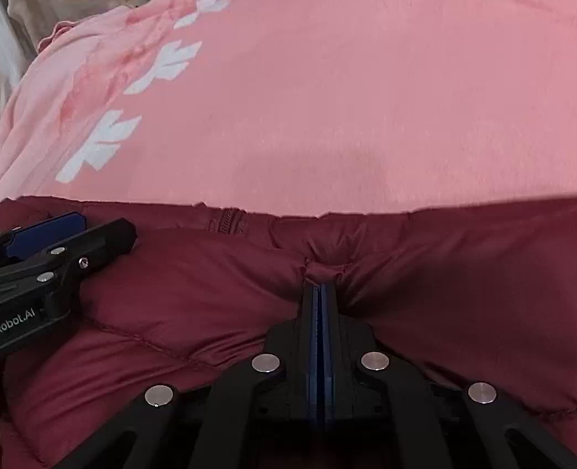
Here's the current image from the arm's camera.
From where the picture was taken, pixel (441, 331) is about 0.102 m away.
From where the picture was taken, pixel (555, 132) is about 0.152 m away.
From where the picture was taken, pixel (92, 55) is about 0.420 m away.
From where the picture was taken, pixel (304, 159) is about 0.211 m away.
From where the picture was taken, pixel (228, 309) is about 0.126 m away.
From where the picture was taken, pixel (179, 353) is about 0.119 m away.
